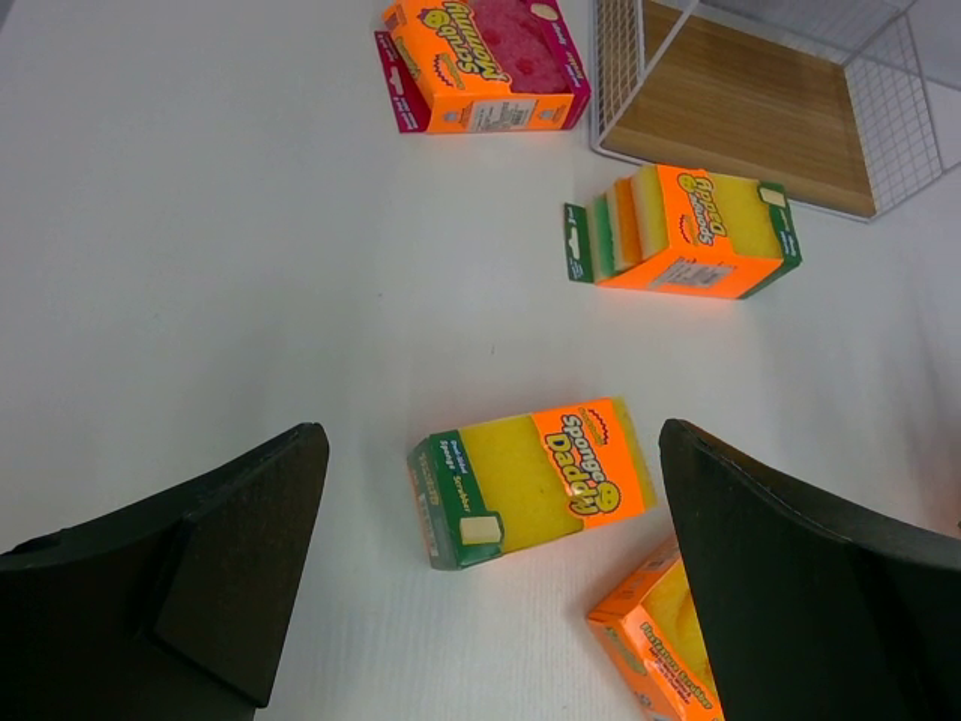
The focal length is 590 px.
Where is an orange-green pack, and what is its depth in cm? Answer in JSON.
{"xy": [521, 481], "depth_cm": 31.7}
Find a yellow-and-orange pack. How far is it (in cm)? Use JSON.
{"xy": [646, 624], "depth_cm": 33.6}
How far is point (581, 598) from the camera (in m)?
0.372
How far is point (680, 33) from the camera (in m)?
0.562
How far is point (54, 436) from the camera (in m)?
0.319
